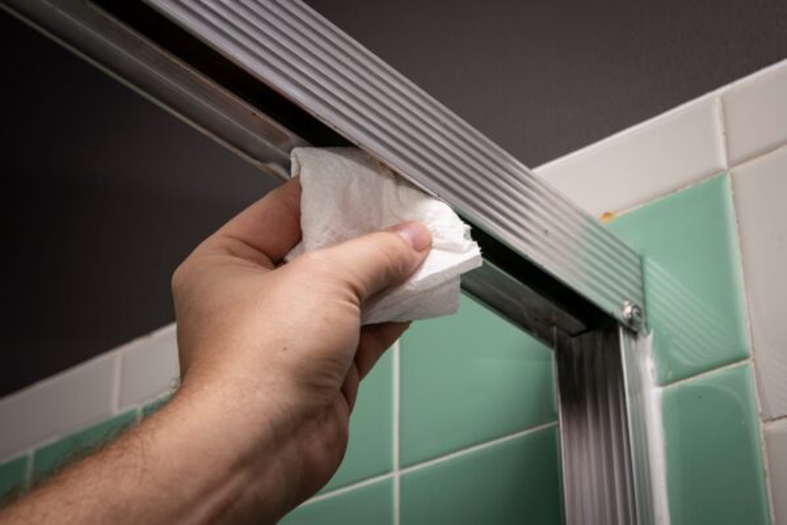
[INFO] the white tile at column 643, row 160 or the white paper towel at column 378, row 208 in front: the white paper towel
[INFO] camera range to the green tile at column 691, row 277: 1148 millimeters
[INFO] Euclidean the spot at column 752, row 265–the green tile at column 691, row 277: 42 millimeters
[INFO] the spot at column 466, row 150 observed depth: 1047 millimeters
[INFO] the spot at column 752, row 265 depth value: 1119 millimeters
[INFO] camera depth of the spot at column 697, row 4: 1150 millimeters
